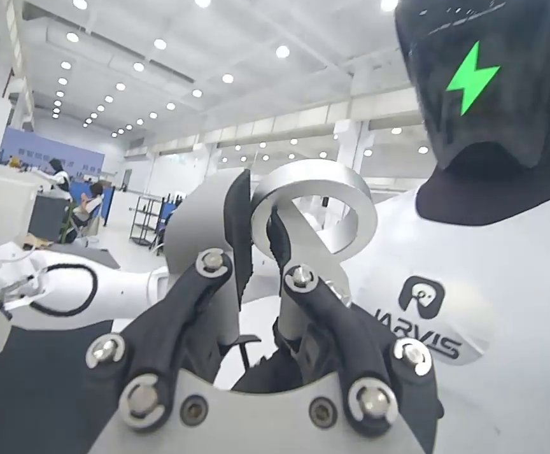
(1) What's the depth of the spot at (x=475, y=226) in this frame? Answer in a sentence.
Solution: I'd estimate 27 centimeters.
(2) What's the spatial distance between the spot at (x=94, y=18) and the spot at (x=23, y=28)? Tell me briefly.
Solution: Close to 193 centimeters.
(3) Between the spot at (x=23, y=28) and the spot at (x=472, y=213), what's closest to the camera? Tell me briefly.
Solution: The spot at (x=472, y=213).
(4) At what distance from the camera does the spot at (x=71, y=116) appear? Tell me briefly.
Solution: Looks like 688 centimeters.
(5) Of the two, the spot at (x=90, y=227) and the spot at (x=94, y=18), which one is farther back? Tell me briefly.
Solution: Looks like the spot at (x=94, y=18).
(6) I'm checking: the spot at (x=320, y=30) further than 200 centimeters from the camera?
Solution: yes
